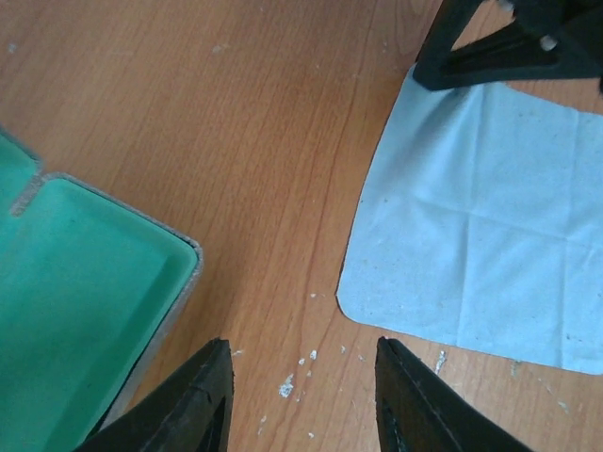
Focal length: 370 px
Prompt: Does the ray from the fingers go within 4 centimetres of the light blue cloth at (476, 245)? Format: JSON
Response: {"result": false}

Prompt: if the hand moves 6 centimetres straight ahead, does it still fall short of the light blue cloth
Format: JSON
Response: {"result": true}

